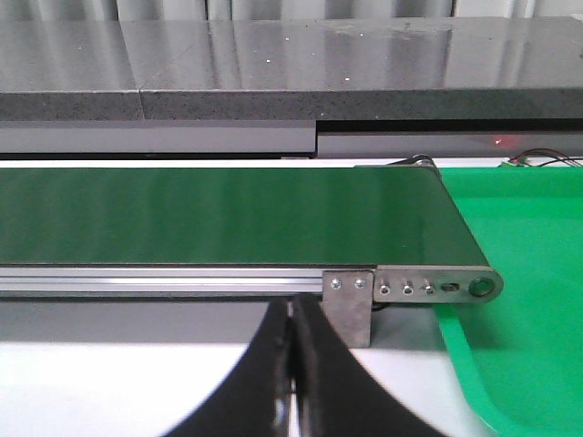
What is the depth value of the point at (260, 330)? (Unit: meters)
Roughly 0.094 meters.
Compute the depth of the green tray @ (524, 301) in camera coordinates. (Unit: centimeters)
Depth: 35.6 centimeters.
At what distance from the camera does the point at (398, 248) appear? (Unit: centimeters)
Looks like 30.7 centimeters.
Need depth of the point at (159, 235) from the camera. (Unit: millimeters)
It's about 325 millimeters away.
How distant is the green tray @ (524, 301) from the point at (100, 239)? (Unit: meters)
Approximately 0.325 meters.
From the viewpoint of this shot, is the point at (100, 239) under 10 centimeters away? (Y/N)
N
